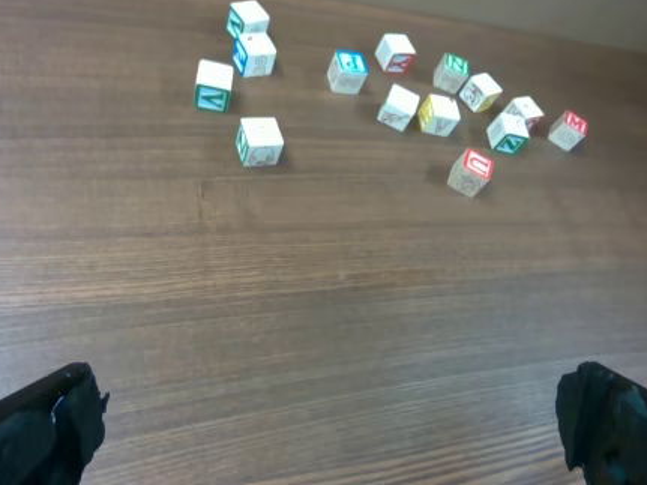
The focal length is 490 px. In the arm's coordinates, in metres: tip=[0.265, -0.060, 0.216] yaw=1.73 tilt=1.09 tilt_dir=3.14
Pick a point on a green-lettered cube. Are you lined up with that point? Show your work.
Green-lettered cube: at (213, 72)
Spot straight below the gripper: below the image
Error right in the image ~ -0.049 m
Error up in the image ~ 0.314 m
Image right, in the arm's axes = (cos(yaw), sin(yaw)) = (cos(1.73), sin(1.73)) = (-0.159, 0.987)
Image up, in the arm's axes = (-sin(yaw), cos(yaw)) = (-0.987, -0.159)
Move = error right * image right + error up * image up = -0.049 * (-0.159, 0.987) + 0.314 * (-0.987, -0.159) = (-0.302, -0.098) m
Target = tip + move = (0.265, -0.060) + (-0.302, -0.098) = (-0.037, -0.158) m
Length of the move = sqrt((-0.302)**2 + (-0.098)**2) = 0.318 m
Lined up (within 0.02 m)? 0.318 >= 0.02, so no
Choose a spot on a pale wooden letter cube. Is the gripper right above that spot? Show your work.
Pale wooden letter cube: at (472, 171)
Spot straight below the gripper: below the image
Error right in the image ~ 0.198 m
Error up in the image ~ 0.272 m
Image right, in the arm's axes = (cos(yaw), sin(yaw)) = (cos(1.73), sin(1.73)) = (-0.159, 0.987)
Image up, in the arm's axes = (-sin(yaw), cos(yaw)) = (-0.987, -0.159)
Move = error right * image right + error up * image up = 0.198 * (-0.159, 0.987) + 0.272 * (-0.987, -0.159) = (-0.300, 0.152) m
Target = tip + move = (0.265, -0.060) + (-0.300, 0.152) = (-0.035, 0.092) m
Length of the move = sqrt((-0.300)**2 + 0.152**2) = 0.336 m
Lined up (within 0.02 m)? 0.336 >= 0.02, so no
